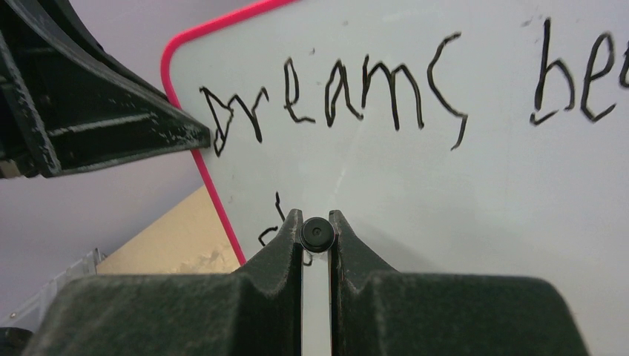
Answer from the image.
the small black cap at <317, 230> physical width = 1.2 centimeters.
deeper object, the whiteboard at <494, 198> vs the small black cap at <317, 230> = The whiteboard.
